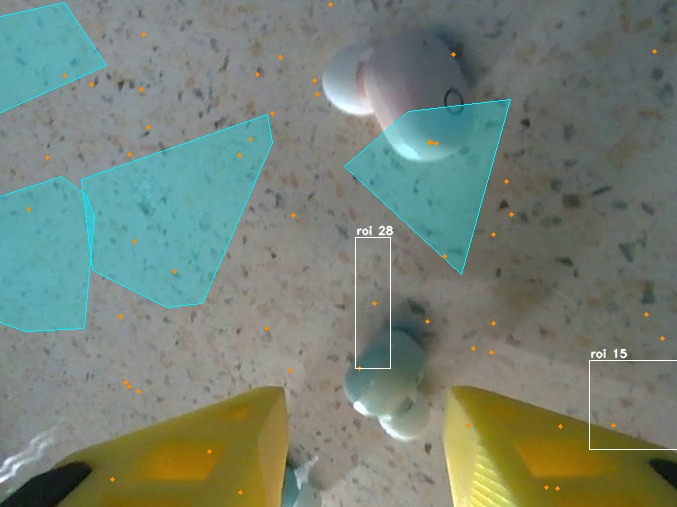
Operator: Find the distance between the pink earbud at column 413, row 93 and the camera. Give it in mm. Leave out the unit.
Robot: 76
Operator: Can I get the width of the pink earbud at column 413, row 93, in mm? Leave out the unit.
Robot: 16
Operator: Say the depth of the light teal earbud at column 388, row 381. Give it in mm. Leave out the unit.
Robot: 108
